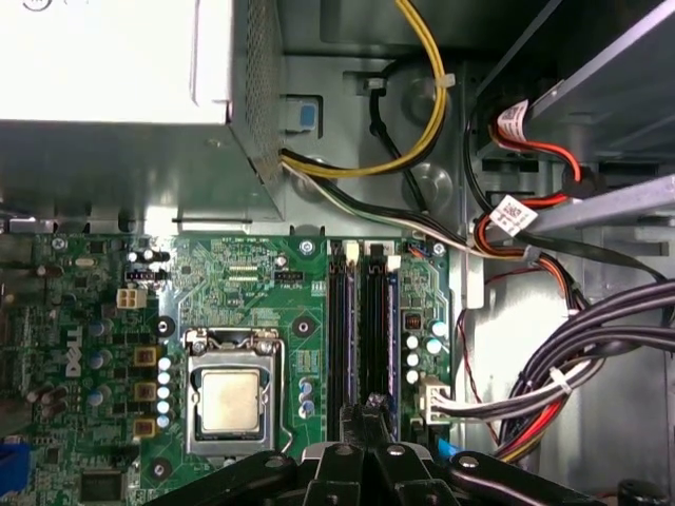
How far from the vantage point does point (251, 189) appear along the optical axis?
0.156m

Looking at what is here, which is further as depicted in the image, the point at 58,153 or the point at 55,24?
the point at 58,153

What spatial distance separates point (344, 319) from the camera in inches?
8.89

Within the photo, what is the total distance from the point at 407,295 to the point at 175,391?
0.444 ft

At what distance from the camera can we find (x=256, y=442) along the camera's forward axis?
0.219 meters

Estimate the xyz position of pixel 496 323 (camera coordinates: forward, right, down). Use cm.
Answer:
(25.1, 9.6, 3.9)

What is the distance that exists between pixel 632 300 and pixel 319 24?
197mm

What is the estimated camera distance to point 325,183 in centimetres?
22.2

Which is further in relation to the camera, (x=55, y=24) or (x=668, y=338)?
(x=668, y=338)

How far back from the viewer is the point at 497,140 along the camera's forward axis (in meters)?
0.192

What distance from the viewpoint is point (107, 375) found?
0.222 m

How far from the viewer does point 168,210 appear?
0.676ft

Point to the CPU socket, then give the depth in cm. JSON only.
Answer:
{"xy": [233, 395], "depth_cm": 21.9}

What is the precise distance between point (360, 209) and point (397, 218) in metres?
0.021

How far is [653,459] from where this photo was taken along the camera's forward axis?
25.3 cm

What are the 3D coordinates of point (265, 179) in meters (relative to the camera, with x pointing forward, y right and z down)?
(0.153, -0.026, -0.029)

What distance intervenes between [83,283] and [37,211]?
43mm

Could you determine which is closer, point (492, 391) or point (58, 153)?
point (58, 153)
